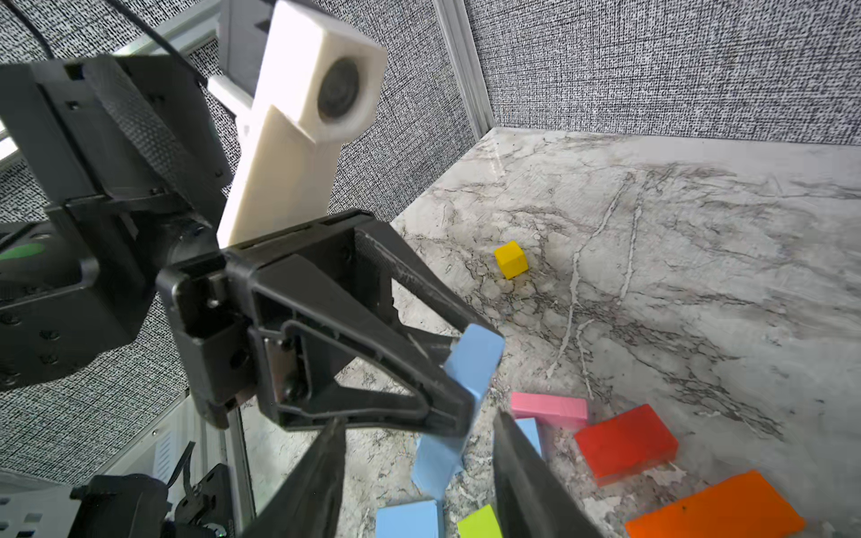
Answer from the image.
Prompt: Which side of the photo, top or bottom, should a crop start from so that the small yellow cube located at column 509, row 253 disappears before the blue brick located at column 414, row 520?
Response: top

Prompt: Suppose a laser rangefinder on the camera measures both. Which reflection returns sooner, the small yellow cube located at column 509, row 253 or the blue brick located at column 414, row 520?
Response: the blue brick

